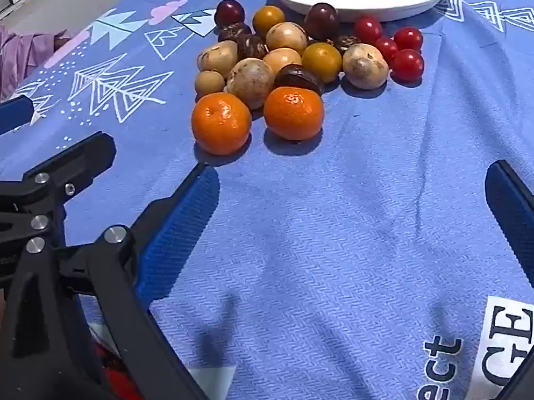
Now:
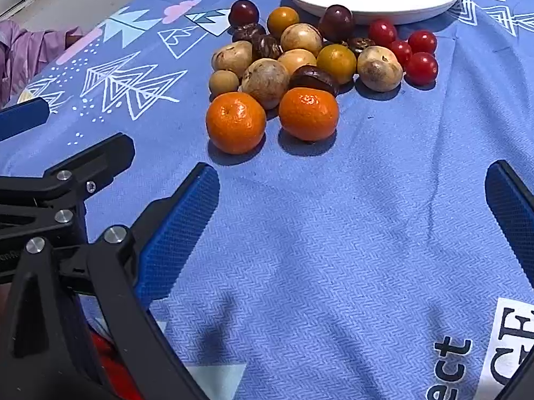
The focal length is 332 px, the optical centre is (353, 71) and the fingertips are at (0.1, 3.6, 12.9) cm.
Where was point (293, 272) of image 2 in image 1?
[279, 274]
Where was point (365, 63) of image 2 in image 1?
[350, 61]
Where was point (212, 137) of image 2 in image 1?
[197, 138]
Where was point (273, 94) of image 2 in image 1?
[258, 94]
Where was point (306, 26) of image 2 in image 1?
[291, 24]
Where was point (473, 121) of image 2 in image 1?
[460, 118]
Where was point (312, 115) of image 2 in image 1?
[297, 114]
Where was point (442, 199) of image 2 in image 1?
[429, 197]
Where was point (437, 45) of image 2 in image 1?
[423, 42]
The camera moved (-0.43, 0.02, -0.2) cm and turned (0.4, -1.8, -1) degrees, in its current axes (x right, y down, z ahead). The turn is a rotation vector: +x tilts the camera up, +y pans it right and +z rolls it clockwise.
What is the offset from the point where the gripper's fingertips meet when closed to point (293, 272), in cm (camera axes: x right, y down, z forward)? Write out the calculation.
Match in image 1: (279, 274)
Lens distortion: too large to triangulate
Estimated depth ≈ 16.3 cm
Right of the camera ≈ -3.5 cm
Down from the camera ≈ 11.6 cm
From the fingertips = (right, down, depth) - fingertips = (-3.5, 11.6, 16.3) - (0.1, 3.6, 12.9) = (-3.6, 8.0, 3.4) cm
Between the fingers? no
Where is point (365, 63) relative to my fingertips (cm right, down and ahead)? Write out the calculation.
Match in image 1: (350, 61)
Lens distortion: small
Corrected for the turn = (350, 61) rotated by (-0.4, 1.8, 1) degrees = (361, 63)
Shift in x = 361 - 365 = -4 px, too small to triangulate
Estimated depth ≈ 29.0 cm
Right of the camera = (x - centre x) × depth / focal length = (365 - 353) × 29.0 / 332 = 1.0 cm
Down from the camera = (y - centre y) × depth / focal length = (63 - 71) × 29.0 / 332 = -0.7 cm
From the fingertips = (right, down, depth) - fingertips = (1.0, -0.7, 29.0) - (0.1, 3.6, 12.9) = (0.9, -4.3, 16.1) cm
Between the fingers? no
